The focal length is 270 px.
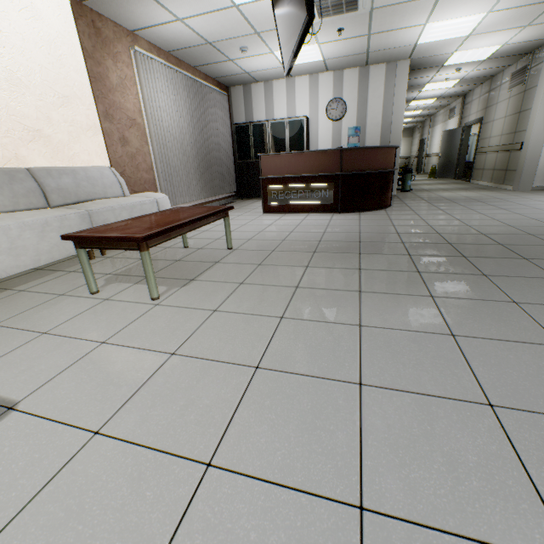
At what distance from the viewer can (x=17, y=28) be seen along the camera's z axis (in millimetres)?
3213

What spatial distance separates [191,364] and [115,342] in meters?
0.59

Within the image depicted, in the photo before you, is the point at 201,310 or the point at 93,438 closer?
the point at 93,438

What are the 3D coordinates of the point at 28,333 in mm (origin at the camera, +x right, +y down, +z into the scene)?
(-1626, 412, 1816)

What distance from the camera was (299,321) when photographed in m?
1.77

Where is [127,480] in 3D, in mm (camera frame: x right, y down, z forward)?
(-479, 694, 905)

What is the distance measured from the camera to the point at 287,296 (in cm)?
212

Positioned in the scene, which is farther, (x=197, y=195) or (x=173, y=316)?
(x=197, y=195)

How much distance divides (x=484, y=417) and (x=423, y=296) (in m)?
1.07

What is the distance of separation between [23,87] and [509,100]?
11203mm

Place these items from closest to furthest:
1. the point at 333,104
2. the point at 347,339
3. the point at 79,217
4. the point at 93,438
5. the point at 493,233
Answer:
the point at 93,438, the point at 347,339, the point at 79,217, the point at 493,233, the point at 333,104

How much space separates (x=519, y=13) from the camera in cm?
491

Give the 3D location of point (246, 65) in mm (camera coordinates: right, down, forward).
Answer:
(-613, -5035, 6645)

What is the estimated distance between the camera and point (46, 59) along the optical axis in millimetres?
3523

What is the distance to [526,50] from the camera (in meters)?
6.73

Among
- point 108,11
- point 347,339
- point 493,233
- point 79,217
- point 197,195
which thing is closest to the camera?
point 347,339

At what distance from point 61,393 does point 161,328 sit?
1.97 ft

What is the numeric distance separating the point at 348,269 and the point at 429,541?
2.02m

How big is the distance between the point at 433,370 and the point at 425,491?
1.95ft

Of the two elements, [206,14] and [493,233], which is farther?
[206,14]

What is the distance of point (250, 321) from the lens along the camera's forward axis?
180 centimetres

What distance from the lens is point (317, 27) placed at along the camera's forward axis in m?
5.00

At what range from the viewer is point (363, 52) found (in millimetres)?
6242
